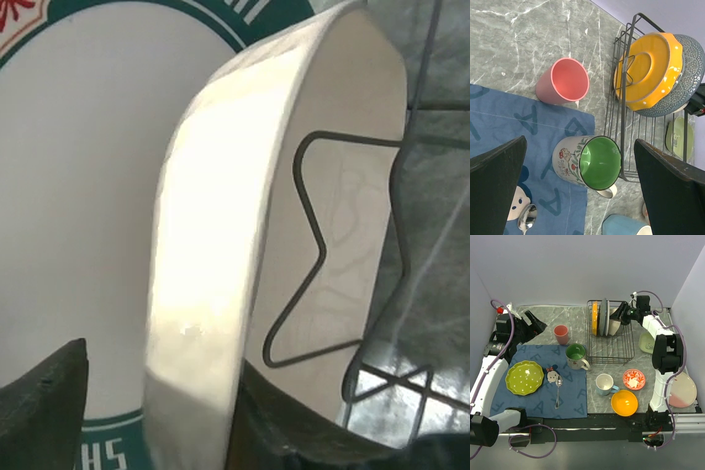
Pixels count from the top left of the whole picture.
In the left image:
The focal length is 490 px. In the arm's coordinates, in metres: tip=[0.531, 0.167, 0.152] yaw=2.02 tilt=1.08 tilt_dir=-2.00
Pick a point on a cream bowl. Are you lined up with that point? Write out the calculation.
Cream bowl: pixel (217, 272)
Where the gripper would land if it went straight down: (300, 322)
Gap right in the image: about 0.045 m (measured parallel to the ground, though from here the point appears left of the landing spot)
Gap up in the image: about 0.029 m
Image right, in the arm's axes = (cos(yaw), sin(yaw)) = (cos(2.02), sin(2.02)) = (-0.434, 0.901)
Image up, in the arm's axes = (-sin(yaw), cos(yaw)) = (-0.901, -0.434)
Move = gap right * image right + gap up * image up = 0.045 * (-0.434, 0.901) + 0.029 * (-0.901, -0.434) = (-0.046, 0.028) m
Goal = tip + move = (0.531, 0.167) + (-0.046, 0.028) = (0.485, 0.195) m
Distance to move = sqrt((-0.046)^2 + 0.028^2) = 0.054 m
Lined up (within 0.02 m)? 0.054 >= 0.02, so no
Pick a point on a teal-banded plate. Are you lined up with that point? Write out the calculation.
Teal-banded plate: pixel (45, 210)
Where the gripper would land if it went straight down: (300, 322)
Gap right in the image: about -0.023 m
Gap up in the image: about 0.043 m
Image right, in the arm's axes = (cos(yaw), sin(yaw)) = (cos(2.02), sin(2.02)) = (-0.434, 0.901)
Image up, in the arm's axes = (-sin(yaw), cos(yaw)) = (-0.901, -0.434)
Move = gap right * image right + gap up * image up = -0.023 * (-0.434, 0.901) + 0.043 * (-0.901, -0.434) = (-0.029, -0.039) m
Goal = tip + move = (0.531, 0.167) + (-0.029, -0.039) = (0.502, 0.128) m
Distance to move = sqrt((-0.029)^2 + (-0.039)^2) = 0.049 m
Lined up (within 0.02 m)? 0.049 >= 0.02, so no
